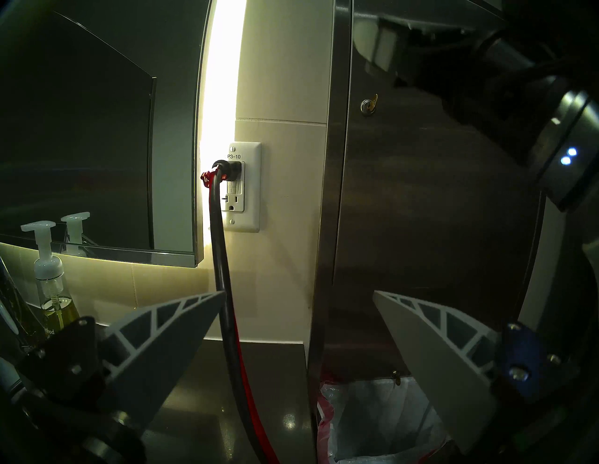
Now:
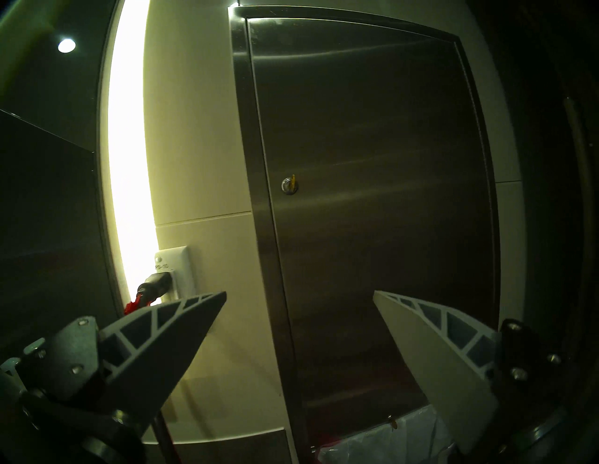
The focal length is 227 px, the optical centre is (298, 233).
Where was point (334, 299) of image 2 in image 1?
[383, 227]
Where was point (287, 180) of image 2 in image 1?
[367, 101]
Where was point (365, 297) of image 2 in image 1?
[411, 235]
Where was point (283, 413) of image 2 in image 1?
[307, 327]
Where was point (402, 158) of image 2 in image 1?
[474, 114]
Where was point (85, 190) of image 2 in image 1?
[184, 64]
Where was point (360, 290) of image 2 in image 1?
[409, 226]
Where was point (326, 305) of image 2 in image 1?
[373, 231]
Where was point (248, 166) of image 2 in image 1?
[333, 81]
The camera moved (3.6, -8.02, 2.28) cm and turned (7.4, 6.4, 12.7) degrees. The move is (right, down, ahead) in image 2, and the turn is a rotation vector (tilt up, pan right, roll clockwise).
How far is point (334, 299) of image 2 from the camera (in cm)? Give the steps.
Same point in image 1: (383, 227)
Lens distortion: small
Corrected for the turn = (383, 227) rotated by (-7.4, -6.4, -12.7) degrees = (355, 241)
Disparity in y = 241 - 299 = -58 px
Pixels from centre = 241 - 233 = 8 px
Depth = (focal length * move down - pixels from centre * move ahead) / disparity = (227 * (-8.02) - 8 * 2.28) / (-58) = (-1820.54 - 18.24) / (-58) = -1838.78 / (-58) = 31.7 cm
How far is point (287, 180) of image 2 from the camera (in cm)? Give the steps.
Same point in image 1: (367, 101)
Lens distortion: too large to triangulate
Depth by eye ≈ 29.2 cm
